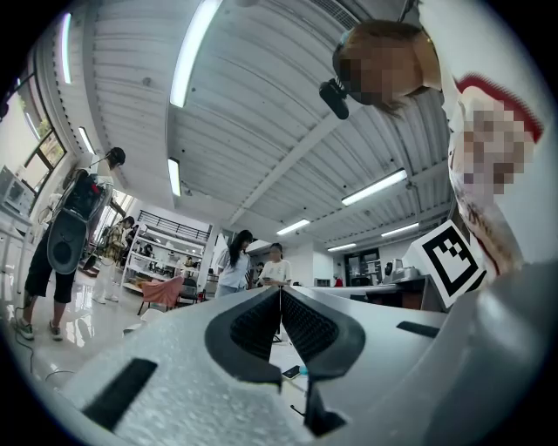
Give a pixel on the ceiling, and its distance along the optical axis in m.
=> (261, 114), 1.46 meters
